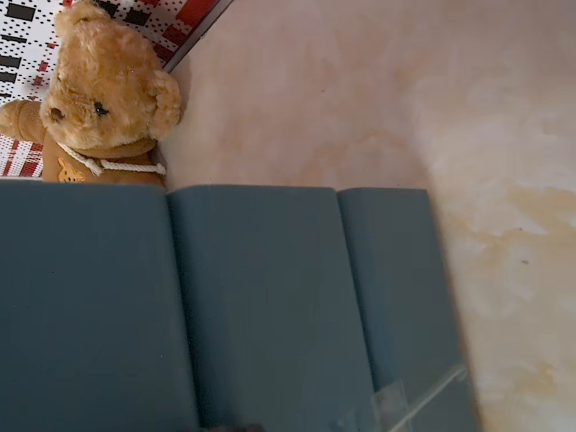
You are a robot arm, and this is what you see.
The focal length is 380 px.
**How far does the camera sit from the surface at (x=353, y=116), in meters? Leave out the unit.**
0.251

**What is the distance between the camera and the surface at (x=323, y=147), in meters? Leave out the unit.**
0.266

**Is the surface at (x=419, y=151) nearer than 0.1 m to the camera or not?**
No

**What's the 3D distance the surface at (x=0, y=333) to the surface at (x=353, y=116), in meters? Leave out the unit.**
0.223

